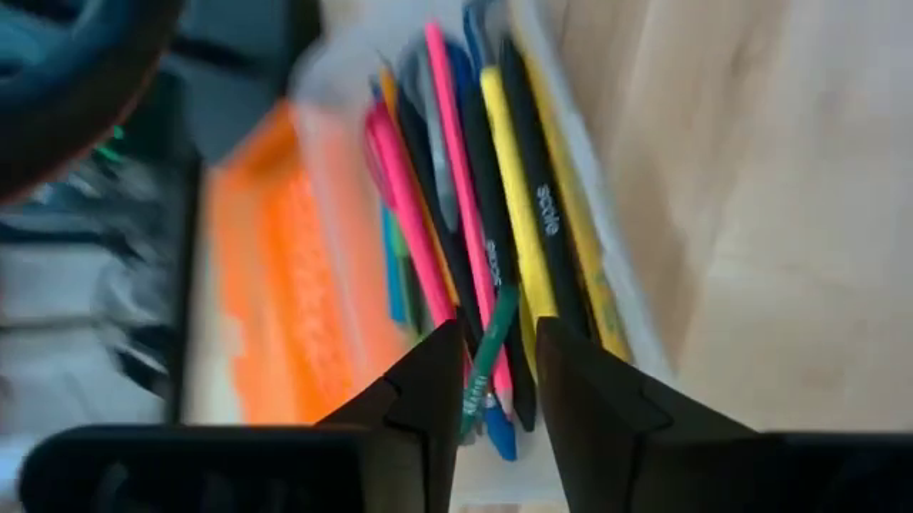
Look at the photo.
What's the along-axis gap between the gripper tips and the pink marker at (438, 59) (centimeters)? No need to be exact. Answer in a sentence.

Along where the gripper points, the separation between its tips and the pink marker at (438, 59) is 12 centimeters.

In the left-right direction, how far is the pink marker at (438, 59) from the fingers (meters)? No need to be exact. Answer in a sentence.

Laterally, the pink marker at (438, 59) lies away from the gripper tips by 0.02 meters left.

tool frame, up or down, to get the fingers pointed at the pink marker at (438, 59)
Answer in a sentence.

In the gripper's own frame, pointing straight at the pink marker at (438, 59) requires the gripper to move up.

